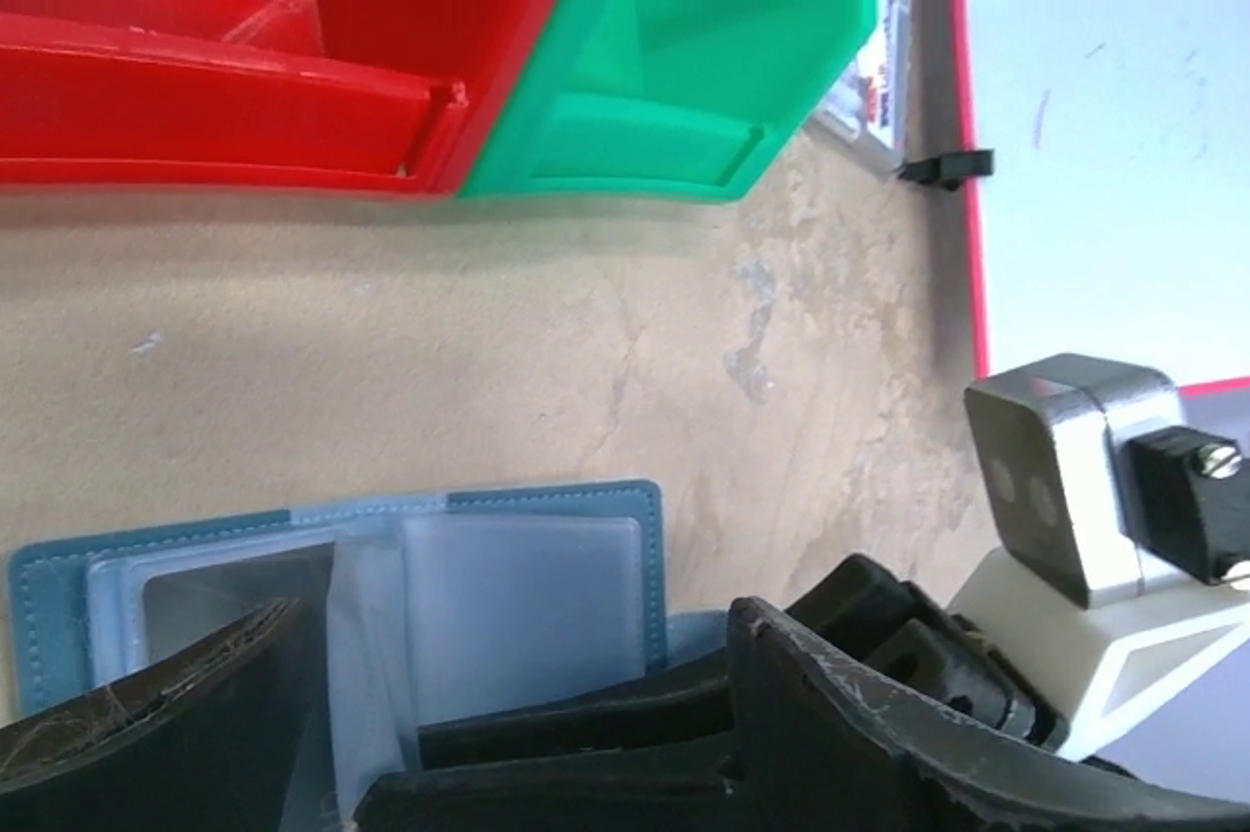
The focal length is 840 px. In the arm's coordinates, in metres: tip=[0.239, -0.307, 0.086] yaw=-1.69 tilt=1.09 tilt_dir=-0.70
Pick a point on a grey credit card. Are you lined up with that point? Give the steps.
Grey credit card: pixel (219, 596)
Where the gripper would land if lowered straight down: (316, 584)
Offset right in the image ≈ -0.020 m
Offset up in the image ≈ -0.001 m
Image right, in the arm's axes = (cos(yaw), sin(yaw)) = (cos(-1.69), sin(-1.69)) = (-0.119, -0.993)
Image up, in the arm's axes = (-sin(yaw), cos(yaw)) = (0.993, -0.119)
Move = offset right × image right + offset up × image up = -0.020 × (-0.119, -0.993) + (-0.001) × (0.993, -0.119) = (0.001, 0.020) m
New position = tip + move = (0.239, -0.307) + (0.001, 0.020) = (0.240, -0.287) m
Distance to move = √(0.001² + 0.020²) = 0.02002 m
Lined up (within 0.02 m)? 0.02002 ≥ 0.02, so no
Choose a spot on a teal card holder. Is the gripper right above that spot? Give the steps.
Teal card holder: pixel (53, 606)
Where the gripper would land if lowered straight down: (316, 584)
Offset right in the image ≈ -0.052 m
Offset up in the image ≈ 0.000 m
Image right, in the arm's axes = (cos(yaw), sin(yaw)) = (cos(-1.69), sin(-1.69)) = (-0.119, -0.993)
Image up, in the arm's axes = (-sin(yaw), cos(yaw)) = (0.993, -0.119)
Move = offset right × image right + offset up × image up = -0.052 × (-0.119, -0.993) + 0.000 × (0.993, -0.119) = (0.006, 0.052) m
New position = tip + move = (0.239, -0.307) + (0.006, 0.052) = (0.245, -0.255) m
Distance to move = √(0.006² + 0.052²) = 0.052 m
Lined up (within 0.02 m)? 0.052 ≥ 0.02, so no
